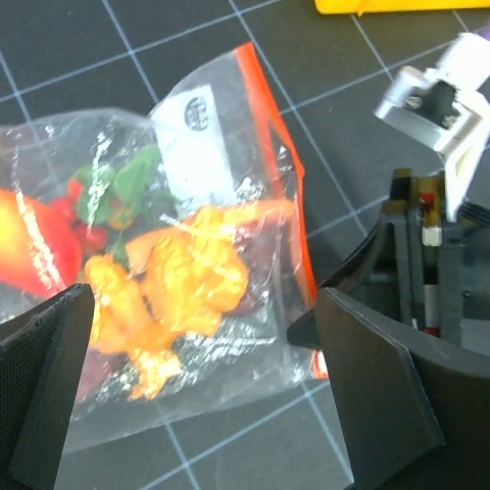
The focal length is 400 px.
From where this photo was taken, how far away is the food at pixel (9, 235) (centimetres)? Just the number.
27.0
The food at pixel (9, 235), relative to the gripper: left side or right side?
left
